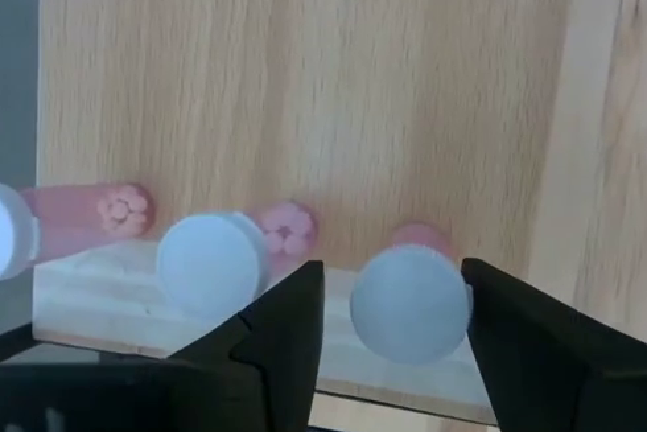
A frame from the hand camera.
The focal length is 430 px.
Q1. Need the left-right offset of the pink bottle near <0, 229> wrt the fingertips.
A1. 3.9 in left.

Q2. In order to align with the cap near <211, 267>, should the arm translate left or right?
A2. Left.

